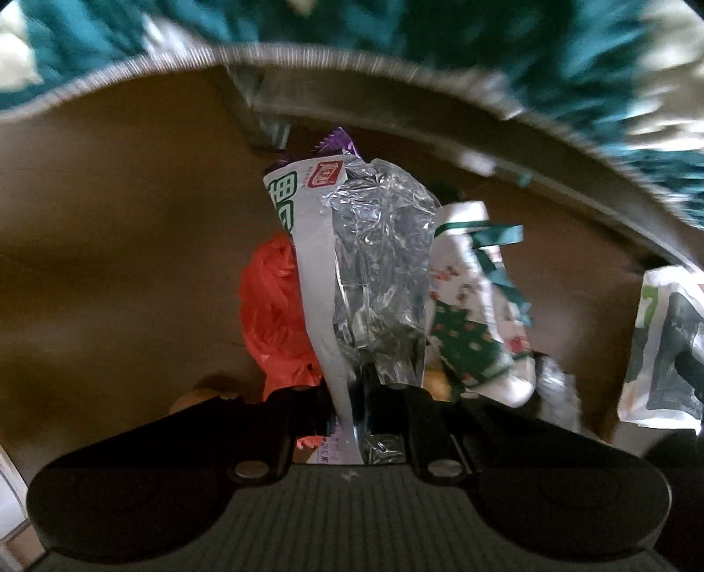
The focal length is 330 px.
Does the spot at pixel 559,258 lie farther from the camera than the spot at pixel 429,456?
Yes.

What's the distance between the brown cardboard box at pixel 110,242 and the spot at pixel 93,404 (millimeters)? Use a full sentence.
The straight-line distance between the brown cardboard box at pixel 110,242 and the spot at pixel 93,404 is 233 mm.

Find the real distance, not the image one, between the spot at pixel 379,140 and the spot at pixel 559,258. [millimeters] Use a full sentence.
Measured in 3D, the distance from the spot at pixel 379,140 to the spot at pixel 559,258 is 252 mm.

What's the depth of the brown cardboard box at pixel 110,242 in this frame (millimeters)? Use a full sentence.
Measured from the camera, the brown cardboard box at pixel 110,242 is 323 mm away.

